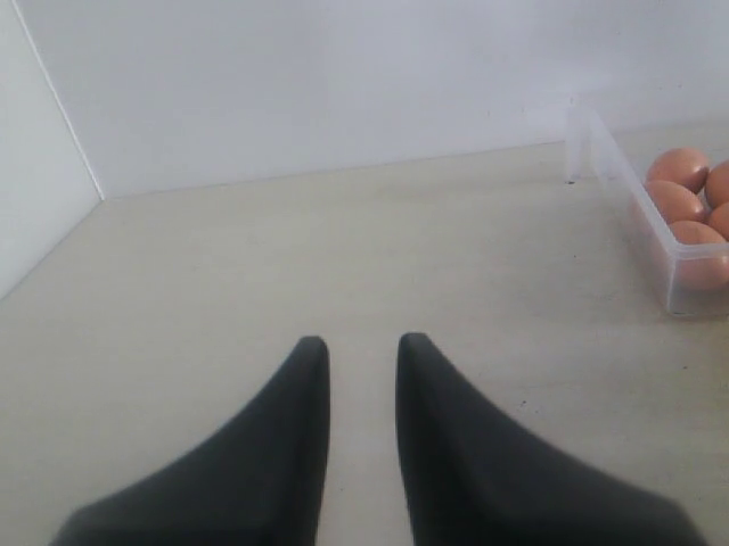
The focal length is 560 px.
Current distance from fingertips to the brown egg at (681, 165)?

42.8 cm.

